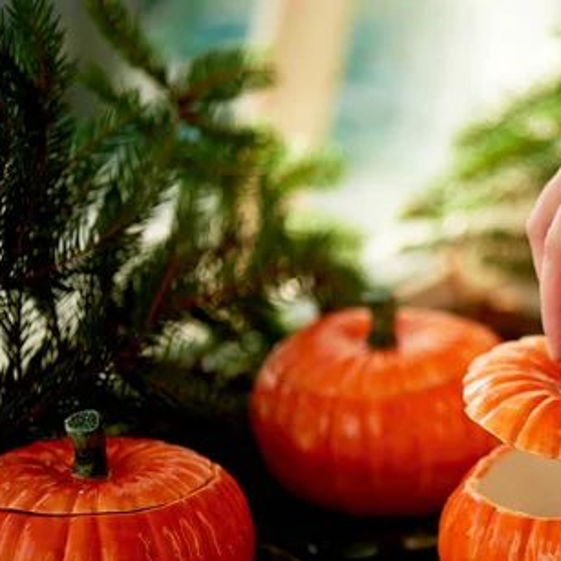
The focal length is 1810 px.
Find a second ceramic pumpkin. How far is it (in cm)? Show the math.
Pixel: (371, 408)
Endpoints: (264, 455), (499, 340)
Span in the image = sqrt((499 - 264)^2 + (455 - 340)^2) = 262 px
Real span: about 14.4 cm
Depth = focal length * real span / span in the image = 1810 * 14.4 / 262 = 99.5 cm
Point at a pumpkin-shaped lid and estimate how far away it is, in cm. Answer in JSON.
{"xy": [92, 474], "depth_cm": 82.3}
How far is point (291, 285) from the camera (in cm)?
108.5
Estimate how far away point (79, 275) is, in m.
0.919
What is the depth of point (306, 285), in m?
1.089
